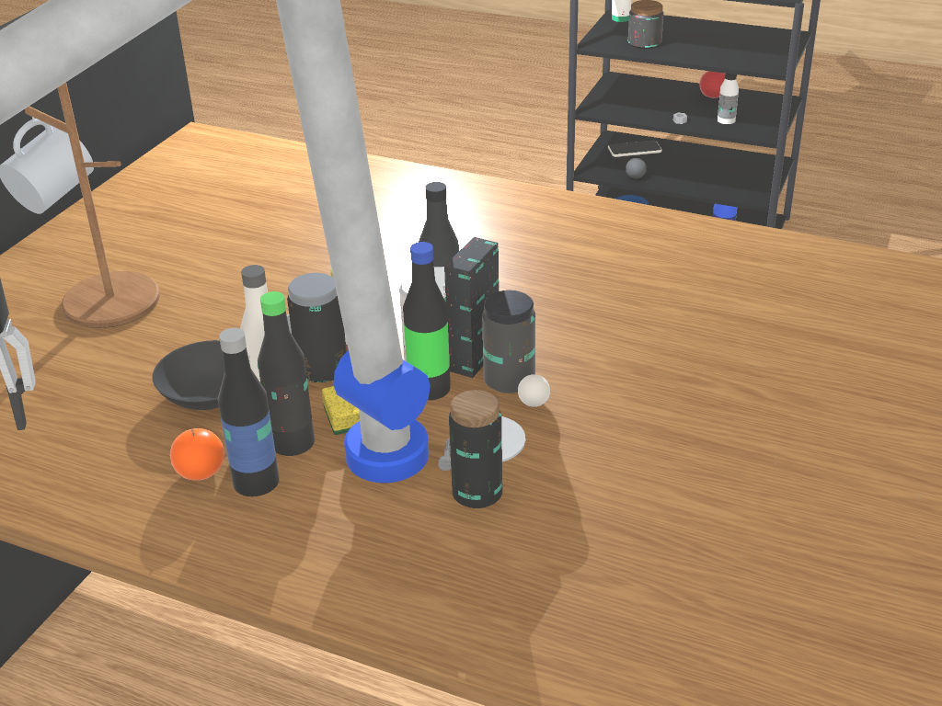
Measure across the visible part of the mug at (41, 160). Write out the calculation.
Real size ≈ 12.2 cm
Endpoints: (7, 190), (68, 139)
Size in pixels = √((68 − 7)² + (190 − 139)²) = 80 px
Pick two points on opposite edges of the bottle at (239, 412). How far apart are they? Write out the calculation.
Real size ≈ 5.8 cm
Endpoints: (221, 416), (268, 408)
Size in pixels = √((268 − 221)² + (416 − 408)²) = 48 px
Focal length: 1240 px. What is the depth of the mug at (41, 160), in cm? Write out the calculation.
Depth = focal length × real size ÷ size in pixels = 1240 × 12.2 ÷ 80 = 189.1 cm
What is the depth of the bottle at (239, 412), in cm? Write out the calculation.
Depth = focal length × real size ÷ size in pixels = 1240 × 5.8 ÷ 48 = 149.8 cm
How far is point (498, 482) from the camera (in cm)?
154.9
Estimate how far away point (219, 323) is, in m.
1.921
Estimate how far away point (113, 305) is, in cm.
194.4
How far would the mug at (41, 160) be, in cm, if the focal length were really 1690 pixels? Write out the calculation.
Depth = focal length × real size ÷ size in pixels = 1690 × 12.2 ÷ 80 = 257.7 cm
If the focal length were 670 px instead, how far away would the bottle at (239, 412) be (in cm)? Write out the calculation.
Depth = focal length × real size ÷ size in pixels = 670 × 5.8 ÷ 48 = 81.0 cm
